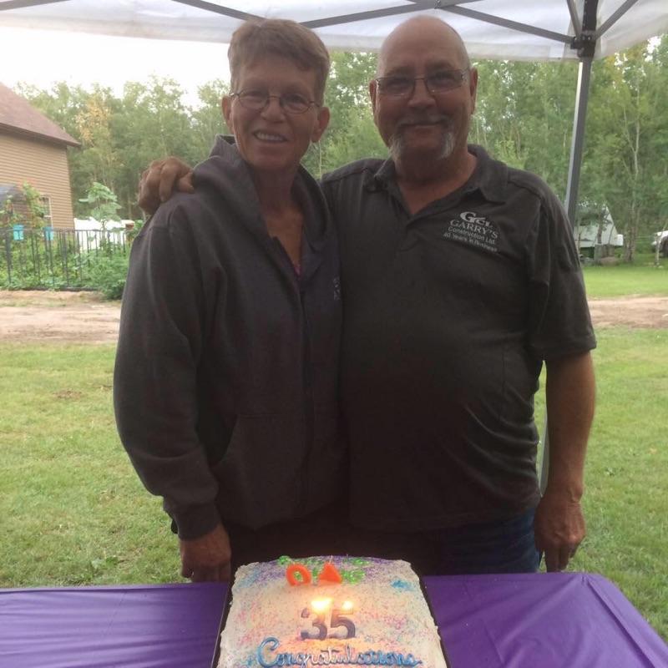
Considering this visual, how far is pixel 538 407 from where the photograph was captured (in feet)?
17.8

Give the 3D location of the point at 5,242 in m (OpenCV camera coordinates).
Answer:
(-5.84, -1.62, 11.07)

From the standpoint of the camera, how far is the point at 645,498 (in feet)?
12.8

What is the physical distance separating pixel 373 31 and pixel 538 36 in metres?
0.75

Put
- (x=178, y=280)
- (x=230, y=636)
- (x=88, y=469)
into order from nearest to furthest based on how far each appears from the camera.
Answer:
(x=230, y=636) < (x=178, y=280) < (x=88, y=469)

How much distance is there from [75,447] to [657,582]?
12.6 ft

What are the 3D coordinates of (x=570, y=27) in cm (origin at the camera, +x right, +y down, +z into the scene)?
(108, -139, 283)

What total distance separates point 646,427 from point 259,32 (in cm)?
489

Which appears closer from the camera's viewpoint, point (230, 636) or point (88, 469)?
point (230, 636)

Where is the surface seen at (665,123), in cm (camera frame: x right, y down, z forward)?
(890, -565, 1670)

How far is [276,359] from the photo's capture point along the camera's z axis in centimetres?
135

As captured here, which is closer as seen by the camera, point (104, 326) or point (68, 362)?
point (68, 362)

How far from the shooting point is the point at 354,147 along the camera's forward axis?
7535 mm

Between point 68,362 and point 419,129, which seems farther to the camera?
point 68,362

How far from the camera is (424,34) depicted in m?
1.55

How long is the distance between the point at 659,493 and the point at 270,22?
150 inches

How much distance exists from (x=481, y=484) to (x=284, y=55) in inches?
43.0

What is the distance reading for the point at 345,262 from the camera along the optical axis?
5.08ft

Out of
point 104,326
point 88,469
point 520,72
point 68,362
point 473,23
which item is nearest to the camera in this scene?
point 473,23

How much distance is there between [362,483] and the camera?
1.52m

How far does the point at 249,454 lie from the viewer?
1.37m

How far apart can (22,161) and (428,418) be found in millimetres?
17576

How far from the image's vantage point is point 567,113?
15.7m
